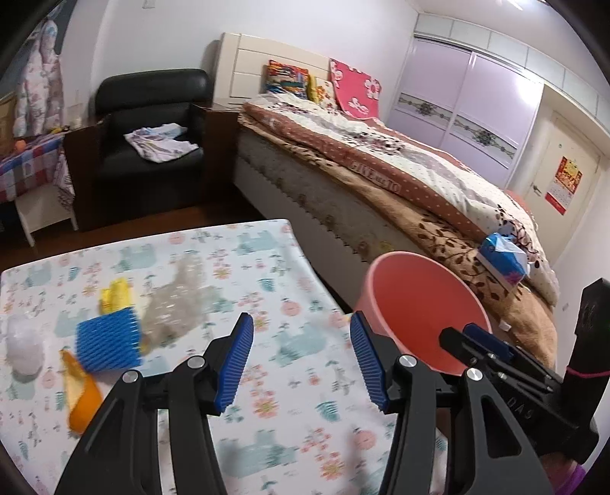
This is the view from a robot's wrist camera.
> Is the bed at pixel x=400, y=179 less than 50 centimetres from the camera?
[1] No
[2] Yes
1
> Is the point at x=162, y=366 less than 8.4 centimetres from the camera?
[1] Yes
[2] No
2
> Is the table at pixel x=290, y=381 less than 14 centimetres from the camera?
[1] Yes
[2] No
2
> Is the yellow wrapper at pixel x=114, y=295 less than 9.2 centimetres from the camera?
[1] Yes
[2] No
2
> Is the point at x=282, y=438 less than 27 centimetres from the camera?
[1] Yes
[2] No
1
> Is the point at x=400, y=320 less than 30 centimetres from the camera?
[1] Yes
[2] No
2
